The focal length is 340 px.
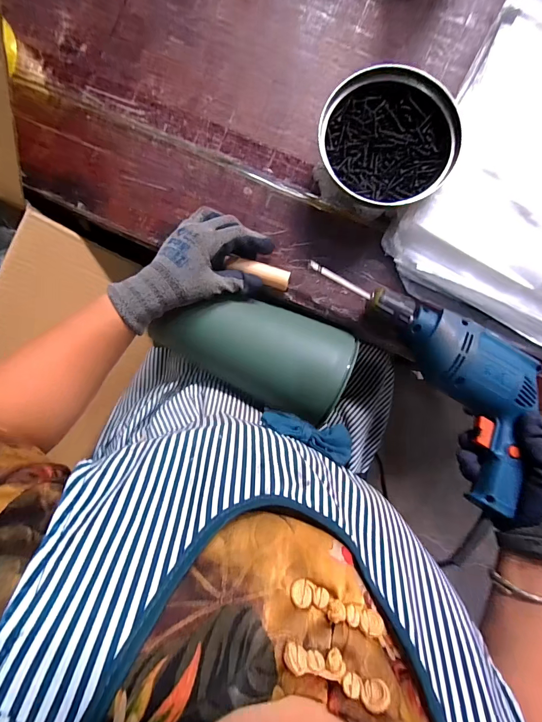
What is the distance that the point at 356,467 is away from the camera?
0.48 meters

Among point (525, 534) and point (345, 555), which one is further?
point (525, 534)

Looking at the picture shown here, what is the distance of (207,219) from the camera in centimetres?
38.9

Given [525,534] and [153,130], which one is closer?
[525,534]

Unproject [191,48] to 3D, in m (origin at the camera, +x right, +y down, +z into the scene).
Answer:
(-0.101, -0.398, 0.435)

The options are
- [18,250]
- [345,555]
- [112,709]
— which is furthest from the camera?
[18,250]

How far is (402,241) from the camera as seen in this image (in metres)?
0.41

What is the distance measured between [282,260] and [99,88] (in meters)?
0.32

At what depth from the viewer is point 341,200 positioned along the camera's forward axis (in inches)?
16.94

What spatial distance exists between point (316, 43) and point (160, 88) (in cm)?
20.5

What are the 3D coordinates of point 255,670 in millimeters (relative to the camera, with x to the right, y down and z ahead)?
(-6, 133, 147)

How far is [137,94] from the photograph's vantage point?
43.6cm

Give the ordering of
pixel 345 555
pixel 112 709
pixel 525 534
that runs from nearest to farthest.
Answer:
pixel 112 709 < pixel 345 555 < pixel 525 534

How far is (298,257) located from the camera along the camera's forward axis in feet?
1.42

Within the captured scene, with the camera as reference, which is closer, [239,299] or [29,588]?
[29,588]

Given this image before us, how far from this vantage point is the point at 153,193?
16.95 inches

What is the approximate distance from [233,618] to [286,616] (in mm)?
38

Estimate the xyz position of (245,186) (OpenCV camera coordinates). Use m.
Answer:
(-0.033, -0.222, 0.435)

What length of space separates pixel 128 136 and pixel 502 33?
46.1 centimetres

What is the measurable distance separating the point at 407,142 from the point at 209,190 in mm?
242

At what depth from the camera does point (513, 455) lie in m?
0.36

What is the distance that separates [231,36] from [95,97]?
0.19 meters

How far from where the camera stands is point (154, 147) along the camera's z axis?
1.426 feet
